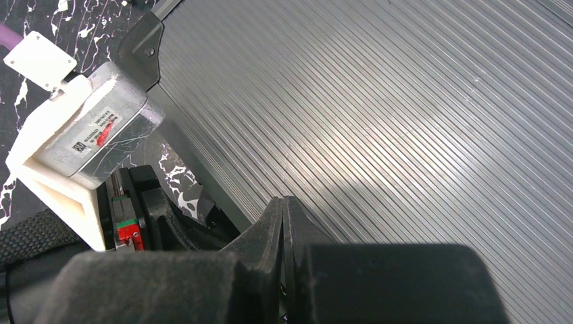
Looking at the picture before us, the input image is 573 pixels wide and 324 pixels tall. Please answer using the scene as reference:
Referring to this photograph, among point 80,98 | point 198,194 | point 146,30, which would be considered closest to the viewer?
point 80,98

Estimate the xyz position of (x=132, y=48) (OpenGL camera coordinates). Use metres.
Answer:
(-0.097, 0.073, -0.182)

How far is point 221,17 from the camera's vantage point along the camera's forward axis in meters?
0.172

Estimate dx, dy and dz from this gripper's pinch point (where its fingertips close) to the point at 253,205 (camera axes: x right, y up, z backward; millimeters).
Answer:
(-16, -3, -9)

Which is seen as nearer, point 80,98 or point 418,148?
point 80,98

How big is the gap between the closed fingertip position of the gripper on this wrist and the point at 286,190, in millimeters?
9

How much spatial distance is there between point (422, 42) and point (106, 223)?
0.172 meters

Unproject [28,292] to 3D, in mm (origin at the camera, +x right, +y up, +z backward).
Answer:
(-109, -54, -122)

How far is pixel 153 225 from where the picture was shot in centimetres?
13.3

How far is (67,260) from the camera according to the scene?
5.26 inches

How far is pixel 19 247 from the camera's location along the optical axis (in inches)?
5.16

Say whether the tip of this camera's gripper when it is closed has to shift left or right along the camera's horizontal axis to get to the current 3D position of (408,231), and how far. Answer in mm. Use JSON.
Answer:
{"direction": "right", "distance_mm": 61}

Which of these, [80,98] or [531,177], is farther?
[531,177]

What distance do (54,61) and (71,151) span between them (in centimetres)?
4.6

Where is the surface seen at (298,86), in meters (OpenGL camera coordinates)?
(0.006, 0.043, -0.160)

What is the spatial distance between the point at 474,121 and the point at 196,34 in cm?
15.9

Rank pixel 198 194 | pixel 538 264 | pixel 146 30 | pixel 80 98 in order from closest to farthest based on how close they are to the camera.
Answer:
pixel 80 98 < pixel 538 264 < pixel 146 30 < pixel 198 194

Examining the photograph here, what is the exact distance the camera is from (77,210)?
10.9 cm

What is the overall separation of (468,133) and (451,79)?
0.028 metres

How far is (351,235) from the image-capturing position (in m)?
0.147

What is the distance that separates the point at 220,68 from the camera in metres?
0.170

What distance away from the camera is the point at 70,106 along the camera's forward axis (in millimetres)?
100

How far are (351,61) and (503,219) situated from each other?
0.106 meters

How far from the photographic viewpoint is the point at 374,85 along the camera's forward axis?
0.497 feet

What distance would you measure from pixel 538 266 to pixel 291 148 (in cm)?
12.6

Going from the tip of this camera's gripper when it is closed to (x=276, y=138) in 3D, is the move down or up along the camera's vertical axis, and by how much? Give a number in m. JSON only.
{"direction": "up", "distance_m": 0.034}

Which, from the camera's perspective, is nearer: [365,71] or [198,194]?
[365,71]
